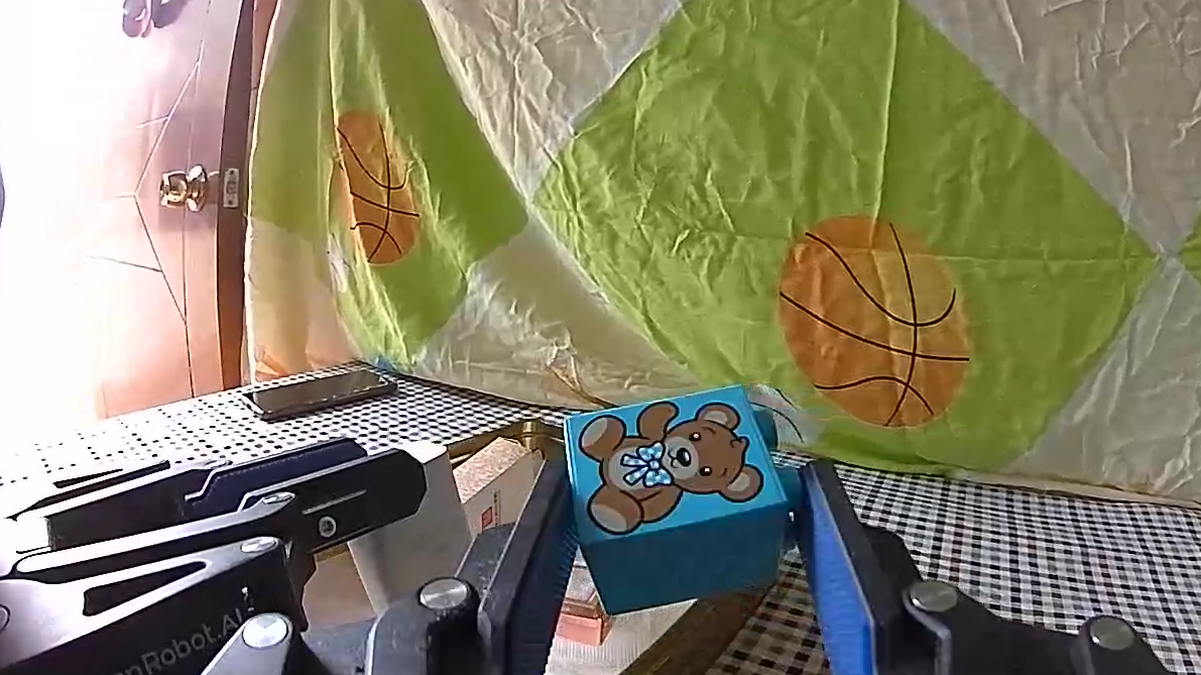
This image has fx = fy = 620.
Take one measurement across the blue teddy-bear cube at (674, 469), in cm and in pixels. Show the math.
True size ≈ 4.0 cm
Opposite edges: (661, 399), (698, 599)
Apparent size = √((698 − 661)² + (599 − 399)²) = 203 px
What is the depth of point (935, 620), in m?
0.066
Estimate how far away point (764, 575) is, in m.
0.113
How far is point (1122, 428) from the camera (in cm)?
40.3
